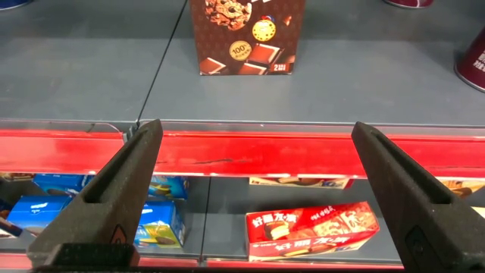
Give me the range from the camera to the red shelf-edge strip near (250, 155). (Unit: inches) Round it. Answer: 9 in
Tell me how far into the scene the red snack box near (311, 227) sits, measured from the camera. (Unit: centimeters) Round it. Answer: 47 cm
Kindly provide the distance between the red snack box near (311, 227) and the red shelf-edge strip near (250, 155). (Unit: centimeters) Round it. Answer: 32 cm
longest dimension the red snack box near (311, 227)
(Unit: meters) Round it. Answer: 0.25 m
